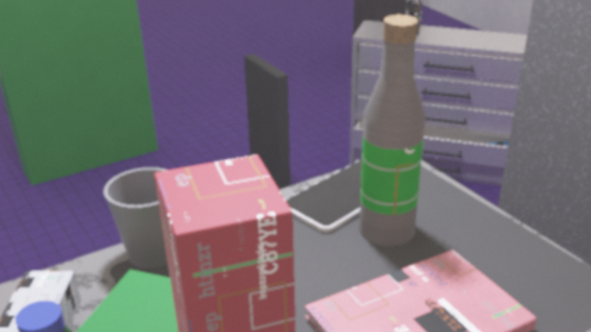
depth reading for the book located at x=417, y=322: 23 inches
depth reading for the surface at x=471, y=155: 92 inches
depth reading for the surface at x=104, y=315: 23 inches
depth reading for the surface at x=59, y=239: 87 inches
depth reading for the surface at x=486, y=293: 25 inches
depth reading for the surface at x=228, y=308: 16 inches
deeper of the surface at x=236, y=221 and the surface at x=57, y=249: the surface at x=57, y=249
Distance (the book located at x=417, y=322, the surface at x=486, y=293): 3 inches
